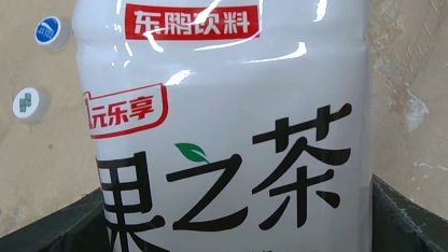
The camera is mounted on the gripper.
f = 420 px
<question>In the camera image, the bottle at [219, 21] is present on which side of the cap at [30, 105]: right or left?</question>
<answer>right</answer>
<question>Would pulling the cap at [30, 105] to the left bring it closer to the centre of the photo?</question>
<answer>no</answer>
